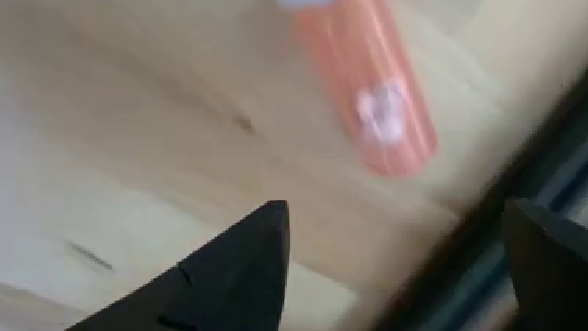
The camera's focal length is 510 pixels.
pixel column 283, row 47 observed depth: 5.4 inches
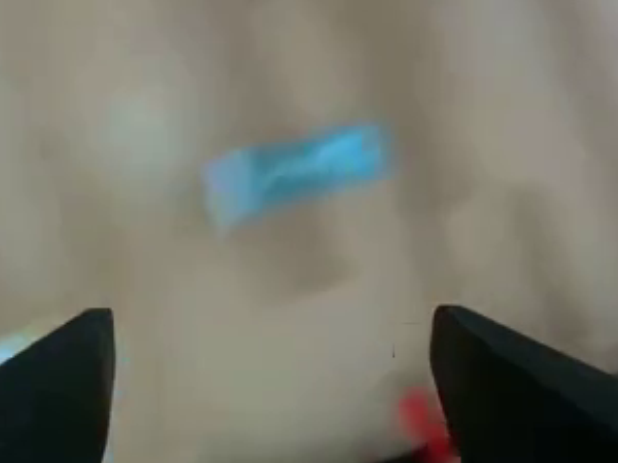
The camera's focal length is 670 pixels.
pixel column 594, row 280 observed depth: 12.0 inches
